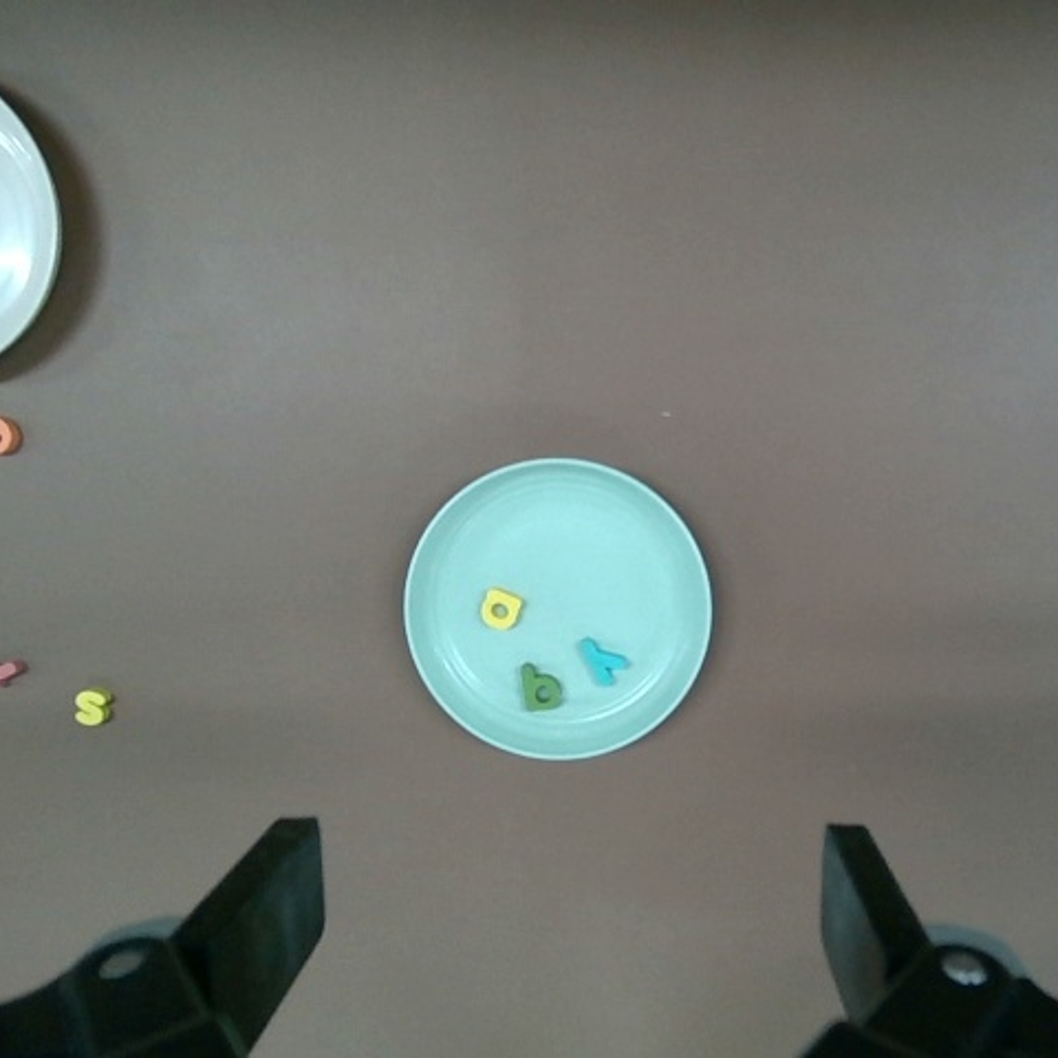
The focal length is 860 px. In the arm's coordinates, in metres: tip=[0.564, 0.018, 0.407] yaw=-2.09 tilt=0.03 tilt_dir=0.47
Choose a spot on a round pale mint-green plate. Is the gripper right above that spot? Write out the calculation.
Round pale mint-green plate: at (598, 556)
Spot straight below the gripper: (631, 563)
Offset right in the image ≈ -0.022 m
Offset up in the image ≈ 0.004 m
Image right, in the arm's axes = (cos(yaw), sin(yaw)) = (cos(-2.09), sin(-2.09)) = (-0.496, -0.868)
Image up, in the arm's axes = (-sin(yaw), cos(yaw)) = (0.868, -0.496)
Move = offset right × image right + offset up × image up = -0.022 × (-0.496, -0.868) + 0.004 × (0.868, -0.496) = (0.014, 0.017) m
Goal = tip + move = (0.564, 0.018) + (0.014, 0.017) = (0.578, 0.035) m
Distance to move = √(0.014² + 0.017²) = 0.022 m
Lined up (within 0.02 m)? 0.022 ≥ 0.02, so no
